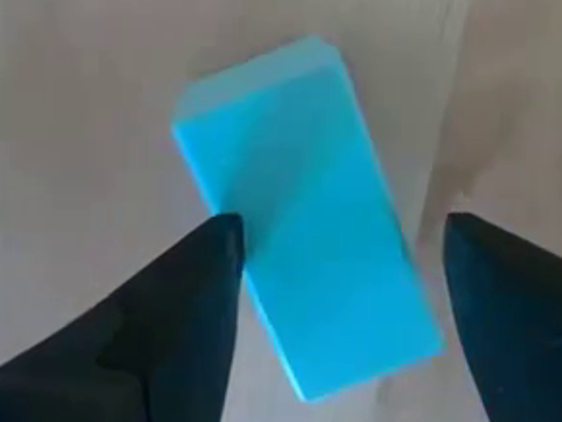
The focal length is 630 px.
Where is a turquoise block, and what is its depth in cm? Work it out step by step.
Position in the image: (270, 128)
Opposite edges: (245, 63), (367, 377)
Apparent size = sqrt((367 - 245)^2 + (377 - 63)^2) = 337 px
Actual size ≈ 6.2 cm
Distance = focal length * actual size / apparent size = 630 * 6.2 / 337 = 11.6 cm
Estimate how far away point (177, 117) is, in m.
0.109
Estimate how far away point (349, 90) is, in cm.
10.5
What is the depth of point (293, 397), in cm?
14.6
